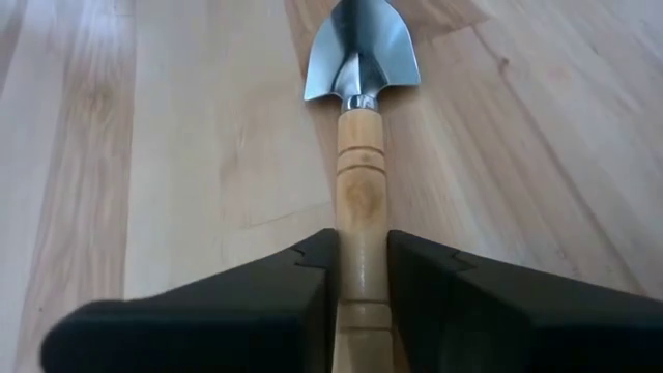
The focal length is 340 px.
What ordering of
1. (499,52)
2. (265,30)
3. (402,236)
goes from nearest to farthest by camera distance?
(402,236)
(499,52)
(265,30)

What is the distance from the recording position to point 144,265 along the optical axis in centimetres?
11.5

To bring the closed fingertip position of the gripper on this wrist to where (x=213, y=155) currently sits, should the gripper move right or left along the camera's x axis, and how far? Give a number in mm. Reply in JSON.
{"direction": "left", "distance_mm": 54}

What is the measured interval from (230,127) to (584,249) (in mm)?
118

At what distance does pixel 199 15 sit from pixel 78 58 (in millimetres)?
66

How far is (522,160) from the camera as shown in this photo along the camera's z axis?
0.099 meters

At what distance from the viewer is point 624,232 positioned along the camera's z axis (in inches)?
3.39

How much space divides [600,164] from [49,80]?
0.230 m

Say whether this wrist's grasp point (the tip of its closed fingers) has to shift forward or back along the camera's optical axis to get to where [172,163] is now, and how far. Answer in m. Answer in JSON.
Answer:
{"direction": "forward", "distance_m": 0.019}

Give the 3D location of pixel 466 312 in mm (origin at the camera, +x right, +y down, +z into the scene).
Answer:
(21, 19, 52)

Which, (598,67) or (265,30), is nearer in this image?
(598,67)

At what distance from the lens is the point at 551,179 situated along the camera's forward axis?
0.095 meters

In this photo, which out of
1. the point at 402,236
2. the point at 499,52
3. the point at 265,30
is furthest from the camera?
the point at 265,30

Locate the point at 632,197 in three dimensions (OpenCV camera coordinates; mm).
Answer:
(80, 2, 89)

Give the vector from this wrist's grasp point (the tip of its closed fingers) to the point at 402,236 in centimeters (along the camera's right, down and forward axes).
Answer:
(0.8, -0.6, -2.1)

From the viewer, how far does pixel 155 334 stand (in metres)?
0.035

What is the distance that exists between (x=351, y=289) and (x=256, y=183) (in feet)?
0.166

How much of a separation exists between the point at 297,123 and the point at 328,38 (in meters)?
0.033

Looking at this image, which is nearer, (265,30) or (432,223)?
(432,223)

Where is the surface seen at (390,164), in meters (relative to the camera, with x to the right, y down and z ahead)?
(0.019, -0.008, 0.108)

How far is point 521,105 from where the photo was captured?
0.105 meters

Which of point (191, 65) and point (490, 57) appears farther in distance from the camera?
point (191, 65)

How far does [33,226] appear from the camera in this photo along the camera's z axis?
0.132 m

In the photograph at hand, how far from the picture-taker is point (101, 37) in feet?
0.550

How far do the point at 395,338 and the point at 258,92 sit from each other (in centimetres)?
9.9

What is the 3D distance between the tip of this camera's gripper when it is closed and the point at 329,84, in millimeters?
57

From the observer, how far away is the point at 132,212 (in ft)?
0.407
